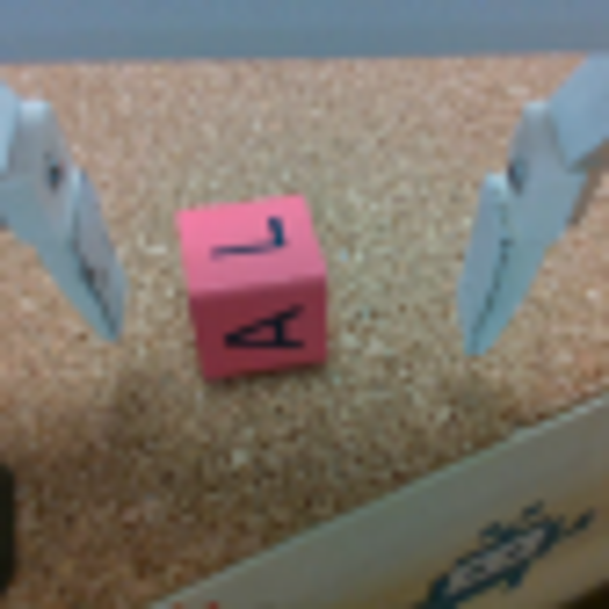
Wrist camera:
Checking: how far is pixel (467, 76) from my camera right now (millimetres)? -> The camera is 307 mm from pixel (467, 76).
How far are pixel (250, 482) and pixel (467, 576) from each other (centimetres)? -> Close to 12.3 cm.
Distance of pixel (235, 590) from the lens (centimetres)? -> Pixel (235, 590) sits about 18.5 cm away.
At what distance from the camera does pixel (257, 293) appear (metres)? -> It's 0.189 m away.
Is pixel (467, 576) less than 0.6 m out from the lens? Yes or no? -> yes
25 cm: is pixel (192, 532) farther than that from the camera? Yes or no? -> no
